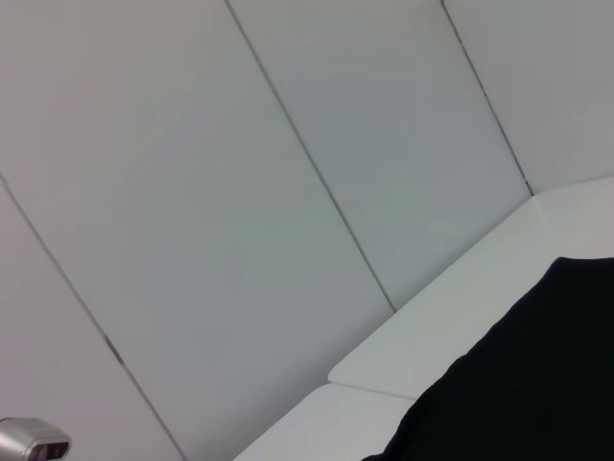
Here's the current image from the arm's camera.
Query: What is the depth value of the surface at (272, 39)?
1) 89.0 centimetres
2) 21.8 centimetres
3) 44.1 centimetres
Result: 1
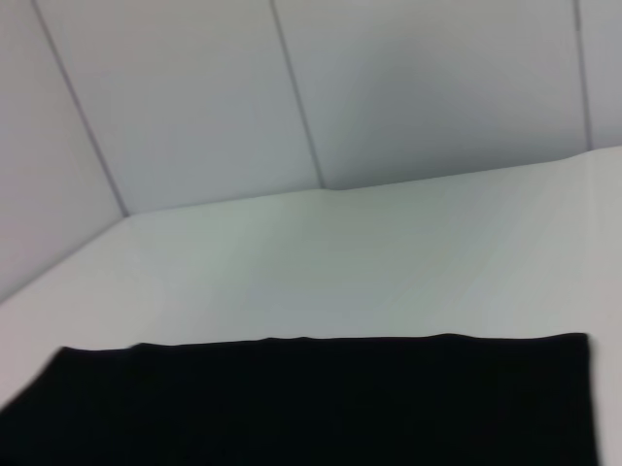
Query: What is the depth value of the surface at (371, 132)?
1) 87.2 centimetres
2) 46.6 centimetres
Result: 1
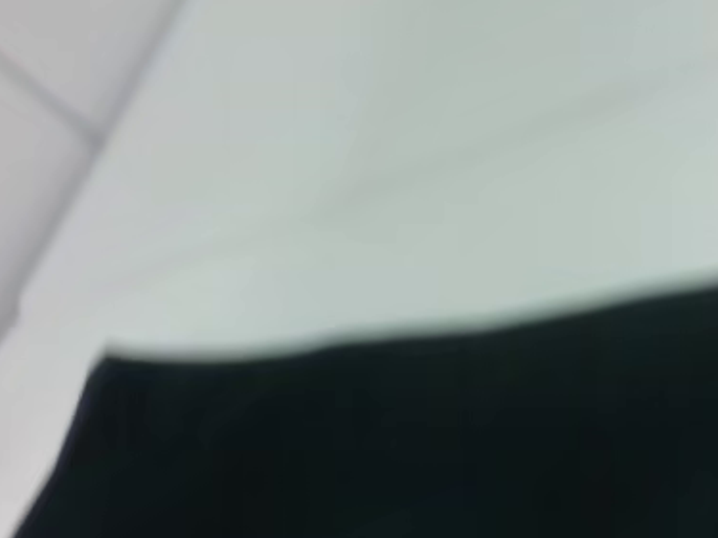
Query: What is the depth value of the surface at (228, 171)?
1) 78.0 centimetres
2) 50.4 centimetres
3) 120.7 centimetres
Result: 1
